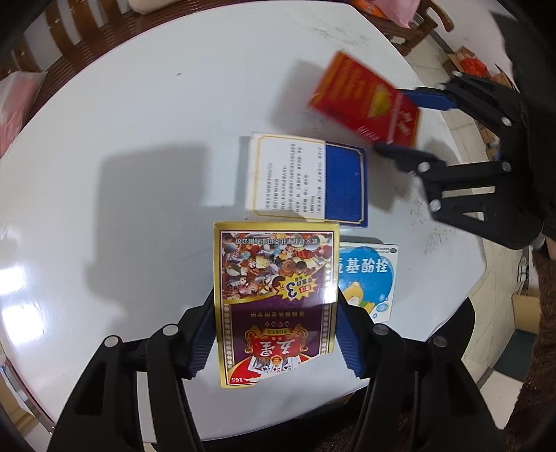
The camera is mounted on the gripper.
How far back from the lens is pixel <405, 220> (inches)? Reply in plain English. The photo places pixel <405, 220> at a depth of 7.1 in.
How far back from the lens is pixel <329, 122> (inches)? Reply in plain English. The photo places pixel <329, 122> at a depth of 6.8 in.
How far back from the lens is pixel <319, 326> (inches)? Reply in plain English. The photo places pixel <319, 326> at a depth of 3.8 in.
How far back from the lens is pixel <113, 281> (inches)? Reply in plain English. The photo places pixel <113, 281> at a depth of 5.6 in.
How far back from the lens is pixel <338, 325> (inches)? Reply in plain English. The photo places pixel <338, 325> at a depth of 3.7 in.
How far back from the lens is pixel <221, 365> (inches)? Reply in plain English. The photo places pixel <221, 365> at a depth of 3.5 in.
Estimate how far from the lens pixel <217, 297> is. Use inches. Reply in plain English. The estimated depth of pixel <217, 297> from the camera is 3.6 in.
